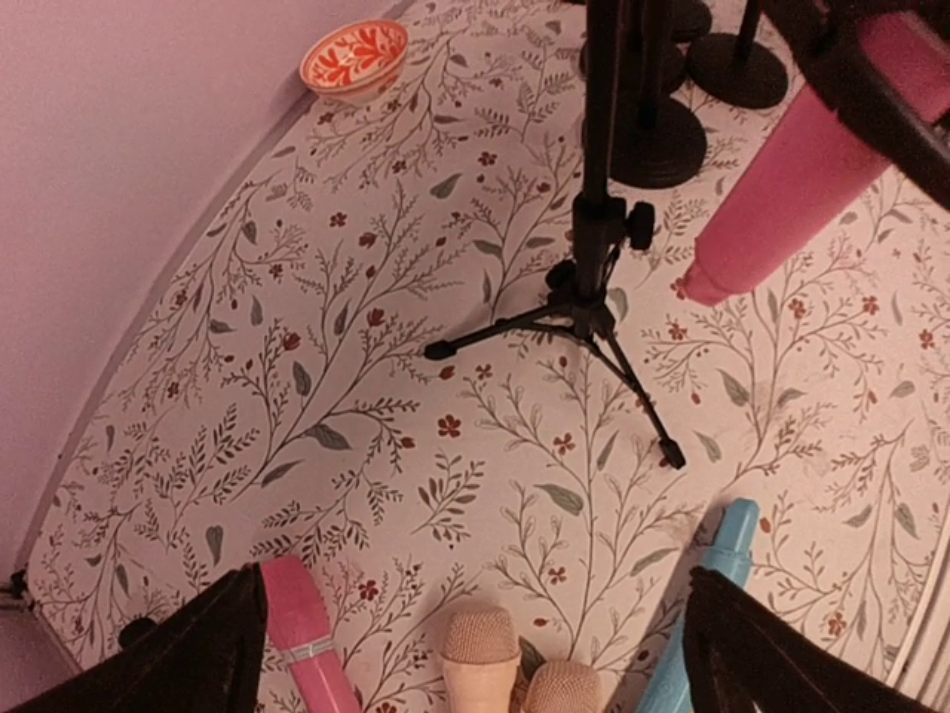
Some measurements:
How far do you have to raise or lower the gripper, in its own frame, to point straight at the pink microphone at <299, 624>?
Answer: You'd move 18.9 centimeters down.
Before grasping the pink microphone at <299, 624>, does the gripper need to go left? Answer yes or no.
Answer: yes
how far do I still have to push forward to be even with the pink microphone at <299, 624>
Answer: 11.3 centimeters or so.
